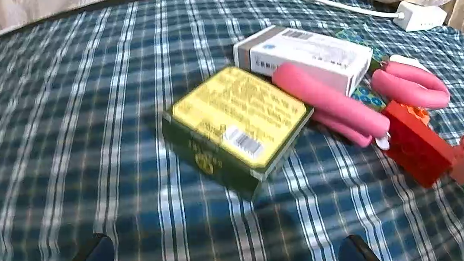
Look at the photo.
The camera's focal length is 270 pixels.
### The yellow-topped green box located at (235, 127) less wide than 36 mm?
No.

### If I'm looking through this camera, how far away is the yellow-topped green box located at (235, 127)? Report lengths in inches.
Roughly 5.4 in.

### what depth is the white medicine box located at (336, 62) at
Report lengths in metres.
Roughly 0.169 m.

